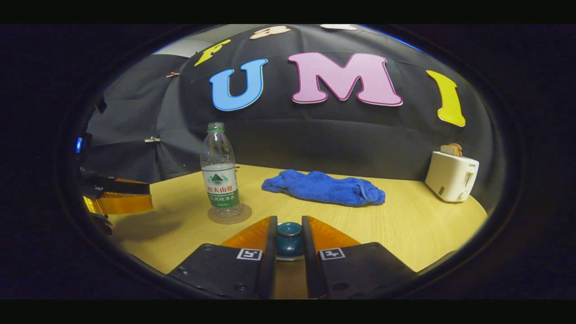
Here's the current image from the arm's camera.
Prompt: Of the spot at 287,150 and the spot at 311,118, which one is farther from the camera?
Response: The spot at 287,150.

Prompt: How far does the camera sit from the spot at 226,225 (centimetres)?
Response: About 25.5 centimeters.

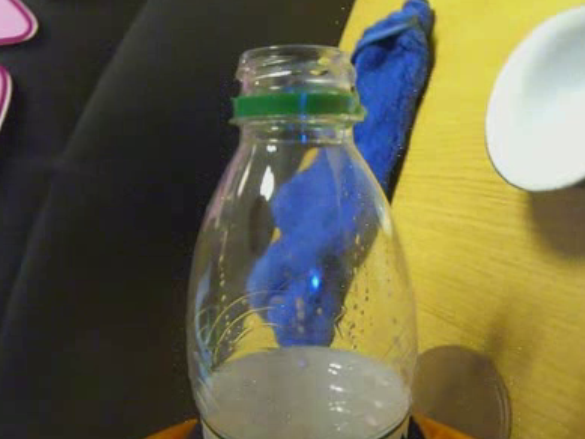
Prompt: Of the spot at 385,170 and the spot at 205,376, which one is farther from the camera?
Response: The spot at 385,170.

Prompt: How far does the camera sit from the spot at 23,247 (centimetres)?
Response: About 41.5 centimeters.

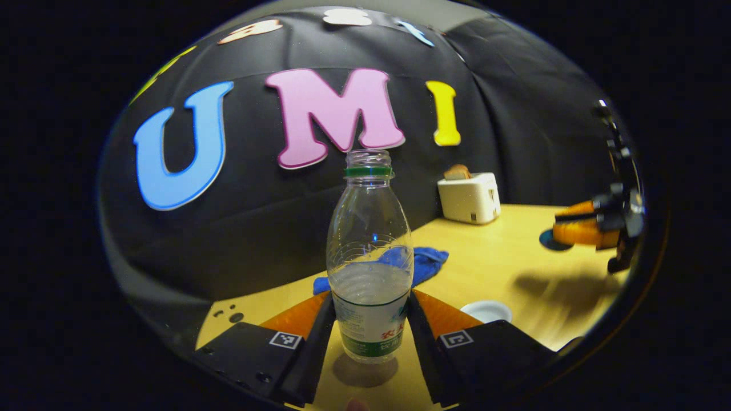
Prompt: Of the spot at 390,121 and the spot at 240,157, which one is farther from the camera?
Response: The spot at 390,121.

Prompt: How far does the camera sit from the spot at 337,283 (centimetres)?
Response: About 10.5 centimeters.

